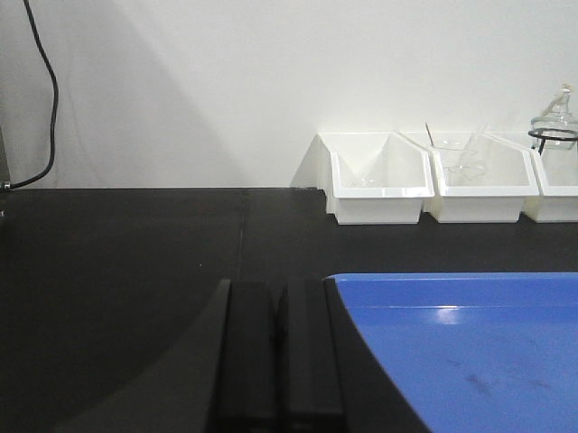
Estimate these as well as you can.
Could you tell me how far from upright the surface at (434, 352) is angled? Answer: 89°.
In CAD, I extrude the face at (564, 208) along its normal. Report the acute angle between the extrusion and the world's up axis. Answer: 90°.
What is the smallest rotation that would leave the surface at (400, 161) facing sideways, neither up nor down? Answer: 8°.
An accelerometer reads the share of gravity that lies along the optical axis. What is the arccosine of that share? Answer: 68°.
